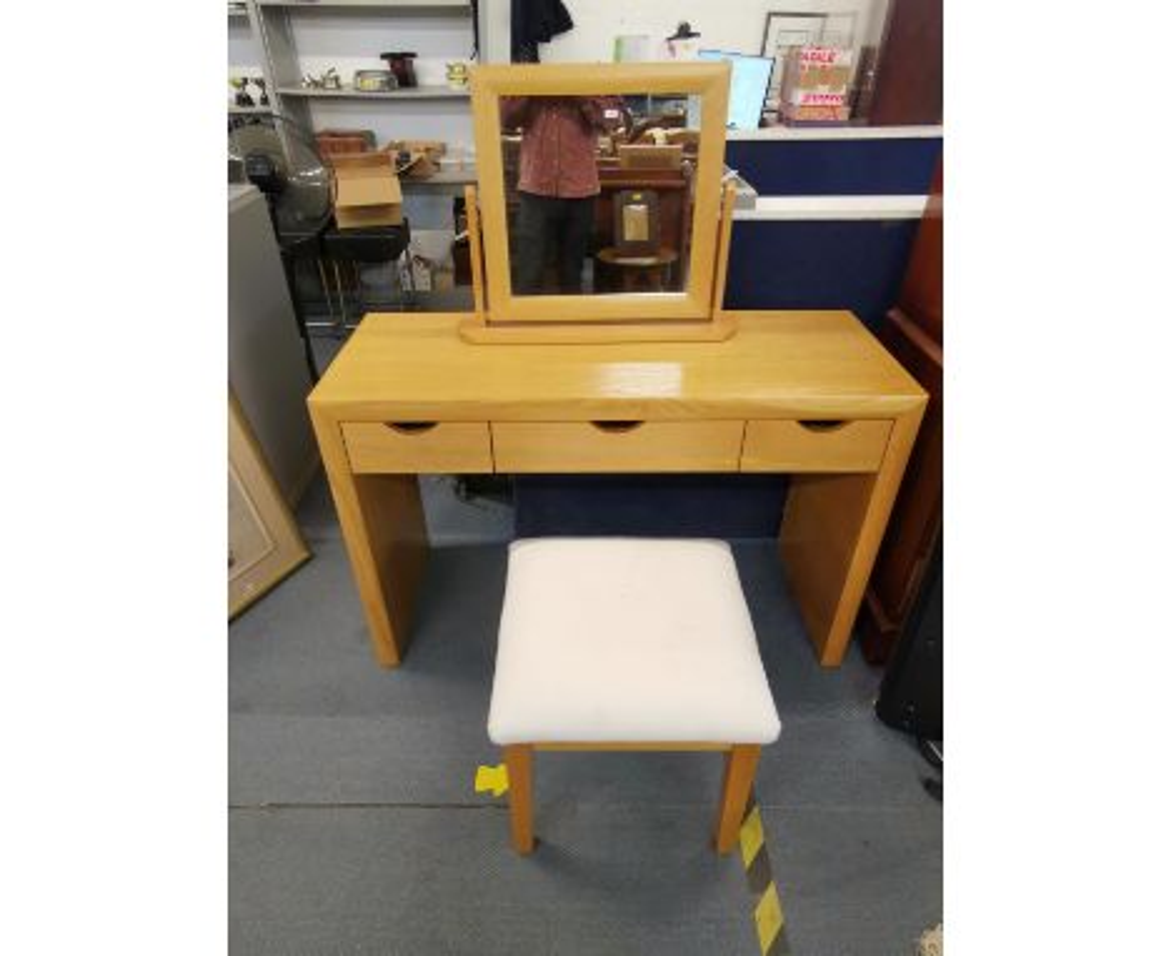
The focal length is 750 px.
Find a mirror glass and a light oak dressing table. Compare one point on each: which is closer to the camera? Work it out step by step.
Mirror glass: at (599, 191), depth ≈ 163.5 cm
Light oak dressing table: at (616, 389), depth ≈ 142.2 cm
Compare the depths: 142.2 < 163.5
Closer to the camera: light oak dressing table
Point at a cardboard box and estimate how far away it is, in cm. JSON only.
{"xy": [366, 191], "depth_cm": 305.4}
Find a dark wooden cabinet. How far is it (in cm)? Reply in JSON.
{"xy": [929, 449], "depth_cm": 156.1}
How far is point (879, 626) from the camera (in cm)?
177.0
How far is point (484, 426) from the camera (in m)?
1.430
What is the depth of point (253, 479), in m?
1.876
